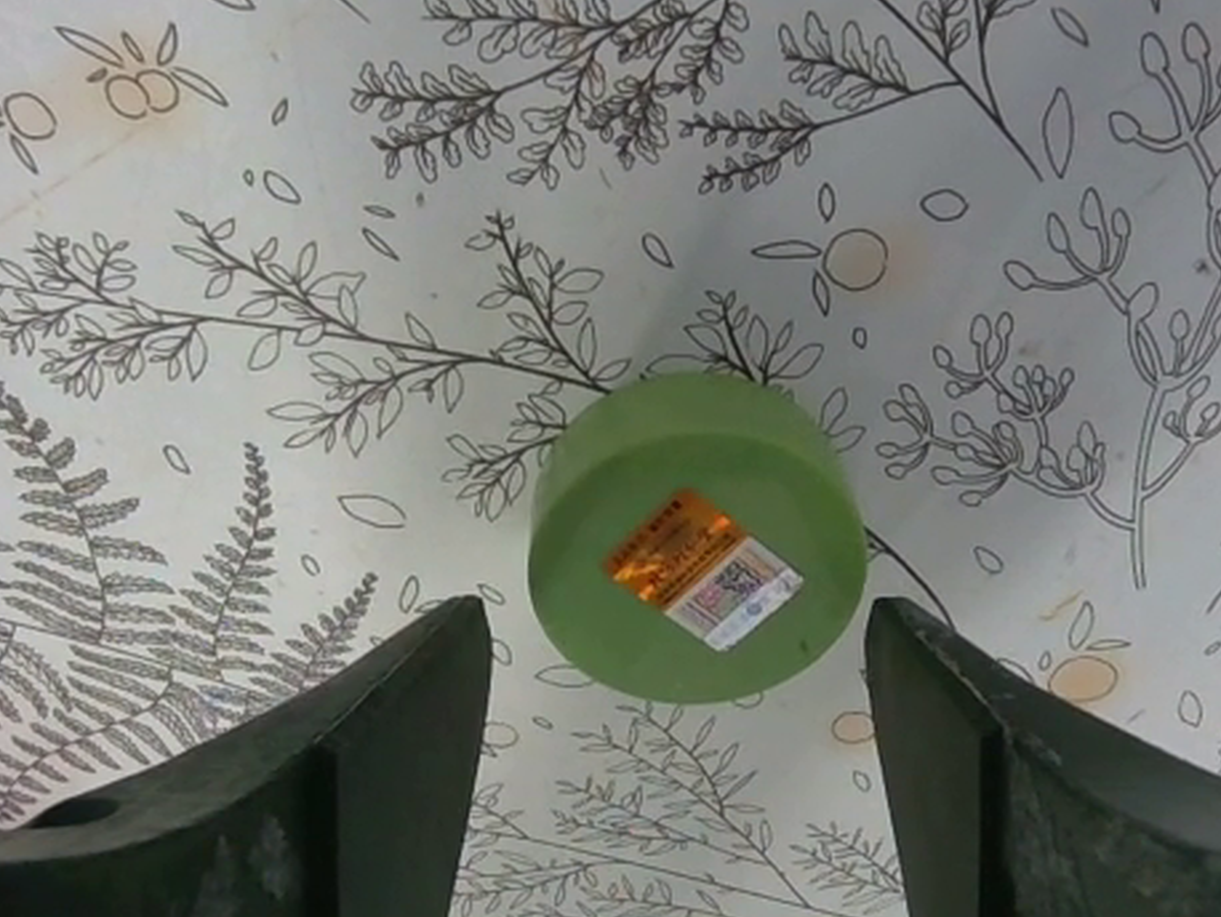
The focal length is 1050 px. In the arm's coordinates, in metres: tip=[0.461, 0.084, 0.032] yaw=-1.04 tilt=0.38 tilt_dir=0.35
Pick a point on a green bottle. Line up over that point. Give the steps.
Green bottle: at (699, 542)
Going straight down, the gripper lands at: (668, 608)
Error right in the picture ≈ 0.004 m
Error up in the picture ≈ 0.011 m
Picture right, in the arm's axes = (cos(yaw), sin(yaw)) = (cos(-1.04), sin(-1.04)) = (0.506, -0.862)
Picture up, in the arm's axes = (-sin(yaw), cos(yaw)) = (0.862, 0.506)
Move = error right * picture right + error up * picture up = 0.004 * (0.506, -0.862) + 0.011 * (0.862, 0.506) = (0.012, 0.002) m
Goal = tip + move = (0.461, 0.084) + (0.012, 0.002) = (0.473, 0.086) m
Length of the move = sqrt(0.012^2 + 0.002^2) = 0.012 m
Lined up before moving (within 0.02 m)? 0.012 < 0.02, so yes
